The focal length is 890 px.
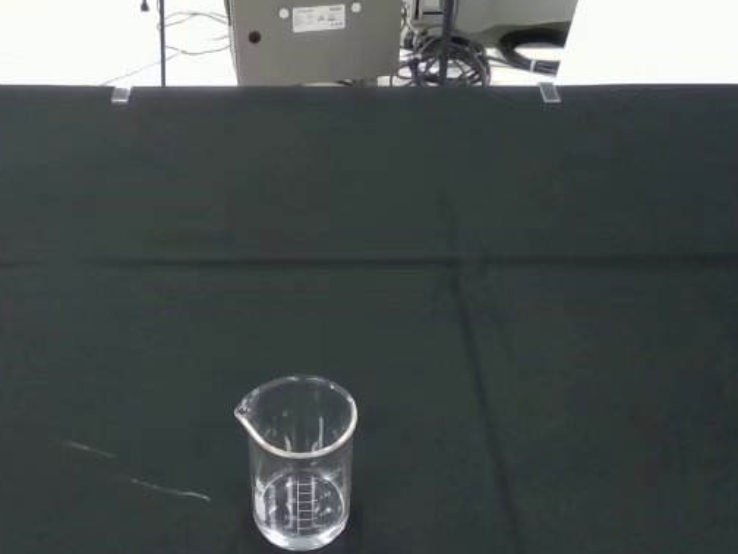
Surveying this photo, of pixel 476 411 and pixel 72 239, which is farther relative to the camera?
pixel 72 239

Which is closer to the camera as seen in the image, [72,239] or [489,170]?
[72,239]

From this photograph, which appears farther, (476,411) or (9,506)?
(476,411)

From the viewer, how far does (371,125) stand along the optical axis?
100.1 centimetres

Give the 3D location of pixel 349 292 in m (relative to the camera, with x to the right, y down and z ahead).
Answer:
(-0.017, 0.013, 0.774)

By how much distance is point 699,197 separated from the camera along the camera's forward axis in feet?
3.004

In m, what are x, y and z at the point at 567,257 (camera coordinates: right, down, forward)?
(0.181, -0.018, 0.828)

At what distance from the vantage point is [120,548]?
565 millimetres

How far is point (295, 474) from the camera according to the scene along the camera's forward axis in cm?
53.5

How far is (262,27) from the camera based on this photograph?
2298 mm

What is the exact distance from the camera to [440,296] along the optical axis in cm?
77.6

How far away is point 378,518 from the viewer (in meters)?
0.594

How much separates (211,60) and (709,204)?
207.1 centimetres

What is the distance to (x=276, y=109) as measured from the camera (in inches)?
40.09

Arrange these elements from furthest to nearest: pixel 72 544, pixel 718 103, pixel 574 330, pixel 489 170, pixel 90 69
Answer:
1. pixel 90 69
2. pixel 718 103
3. pixel 489 170
4. pixel 574 330
5. pixel 72 544

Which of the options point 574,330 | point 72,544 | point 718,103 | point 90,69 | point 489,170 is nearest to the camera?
point 72,544

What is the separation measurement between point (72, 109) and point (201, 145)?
0.168 m

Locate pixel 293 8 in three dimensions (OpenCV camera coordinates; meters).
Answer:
(-0.192, -0.681, 2.287)

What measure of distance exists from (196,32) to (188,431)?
7.952ft

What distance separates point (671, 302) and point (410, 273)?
0.735 feet

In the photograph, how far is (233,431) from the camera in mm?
646

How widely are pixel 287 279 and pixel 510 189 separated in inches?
10.43

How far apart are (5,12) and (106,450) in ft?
8.784
